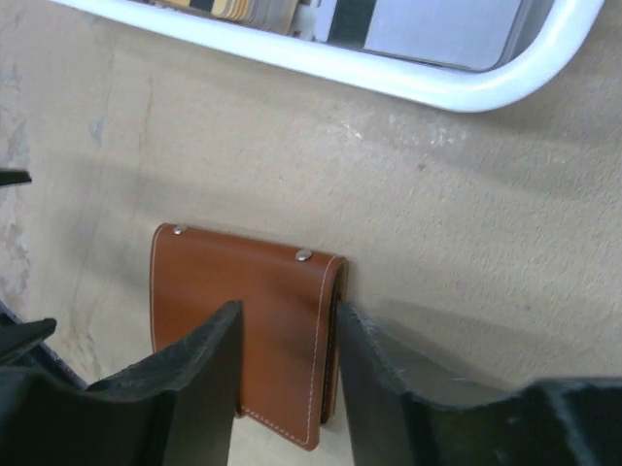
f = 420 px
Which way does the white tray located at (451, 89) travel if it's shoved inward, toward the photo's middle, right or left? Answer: Left
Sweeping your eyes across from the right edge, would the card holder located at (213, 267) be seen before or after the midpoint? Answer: After
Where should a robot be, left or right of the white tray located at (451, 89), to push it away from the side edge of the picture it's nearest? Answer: Right
